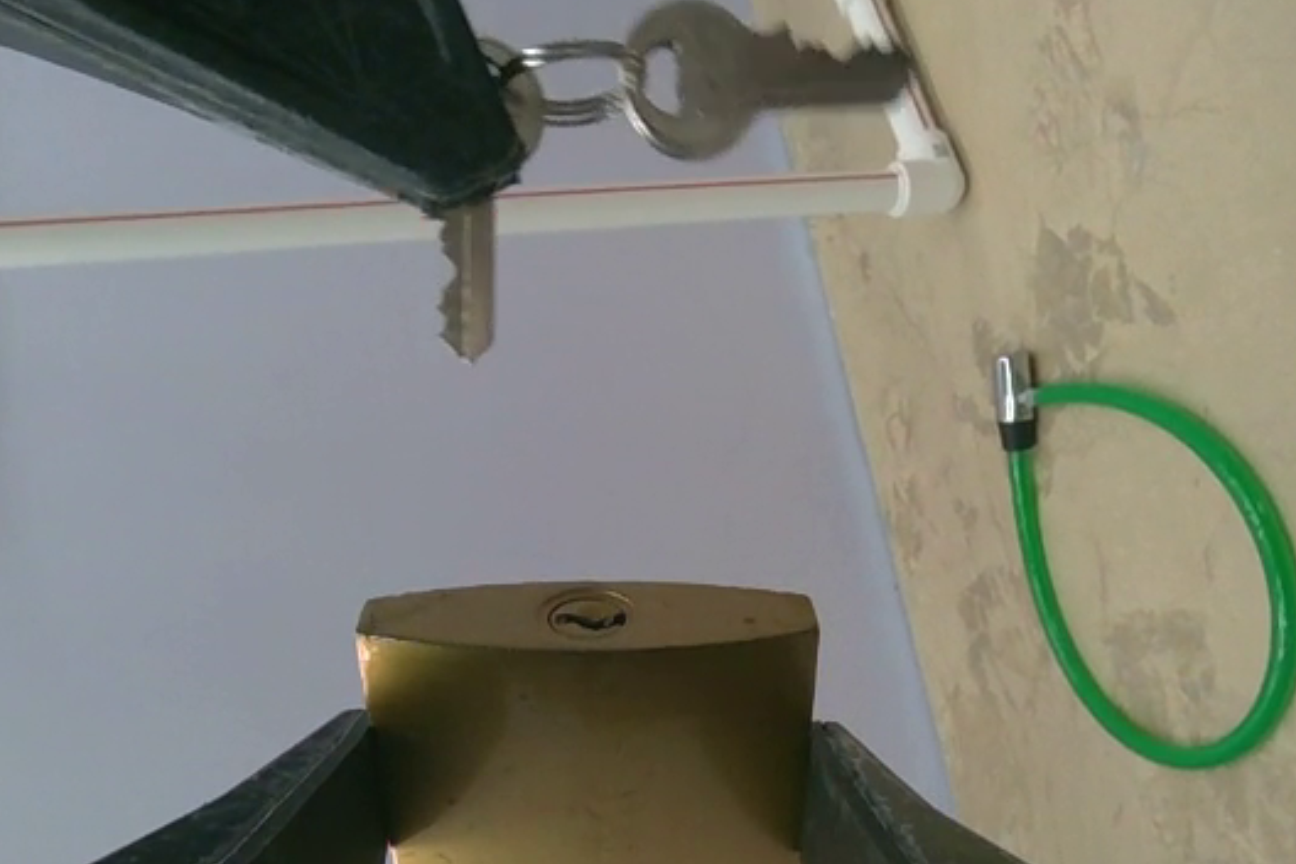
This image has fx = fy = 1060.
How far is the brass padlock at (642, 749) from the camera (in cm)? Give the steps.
Real size ≈ 5.4 cm
Endpoints: (376, 749), (806, 749)
Size in the image = 806 - 376 = 430 px
Distance = focal length * real size / size in the image = 1060 * 5.4 / 430 = 13.3 cm
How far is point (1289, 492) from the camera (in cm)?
47.5
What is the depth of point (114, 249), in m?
0.53
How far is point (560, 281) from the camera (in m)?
0.86
